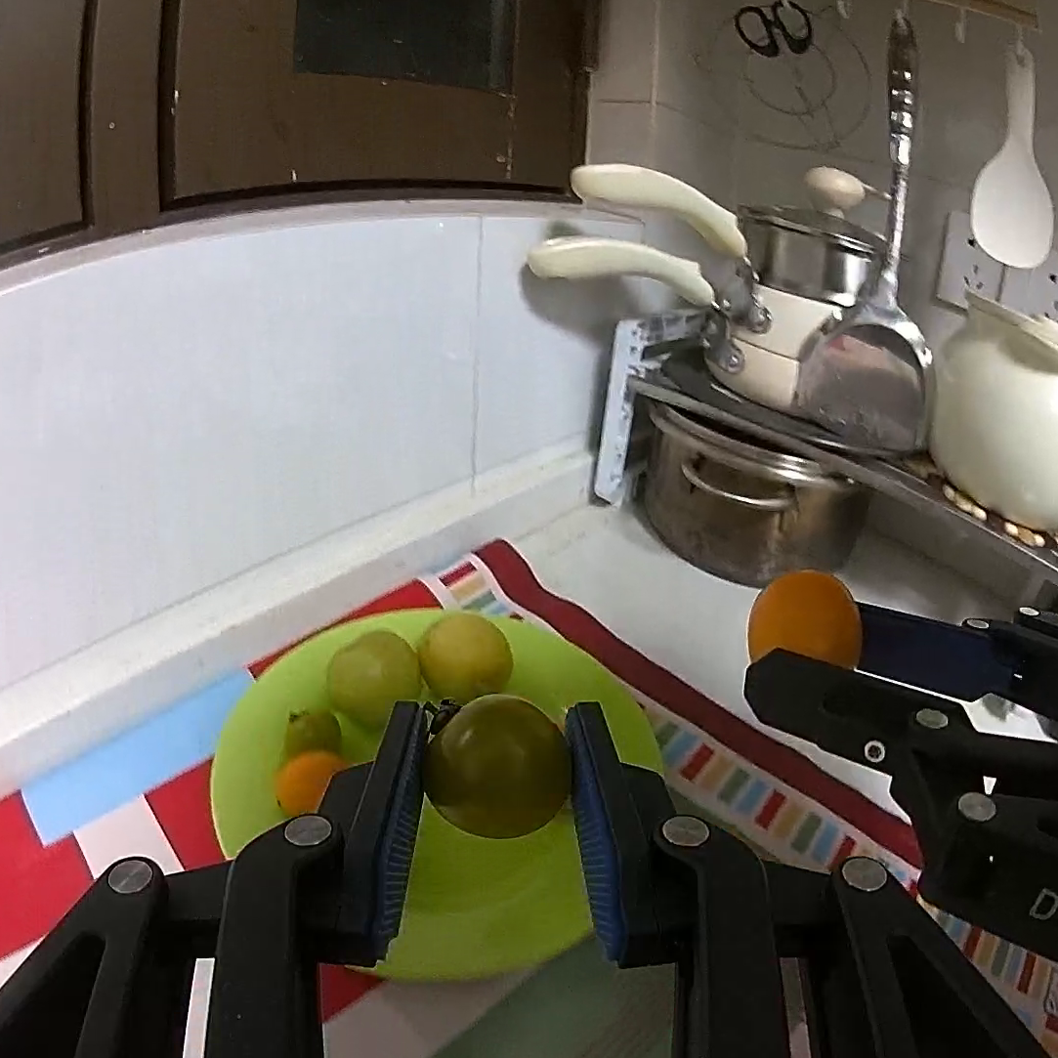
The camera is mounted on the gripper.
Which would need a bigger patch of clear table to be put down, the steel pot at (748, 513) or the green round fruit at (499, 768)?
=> the steel pot
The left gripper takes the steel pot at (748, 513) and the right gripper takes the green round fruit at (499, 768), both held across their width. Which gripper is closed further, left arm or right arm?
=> right arm
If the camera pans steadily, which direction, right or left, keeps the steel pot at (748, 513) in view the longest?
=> right
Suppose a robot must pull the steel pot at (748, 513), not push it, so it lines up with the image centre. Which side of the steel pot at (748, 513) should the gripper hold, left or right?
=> left
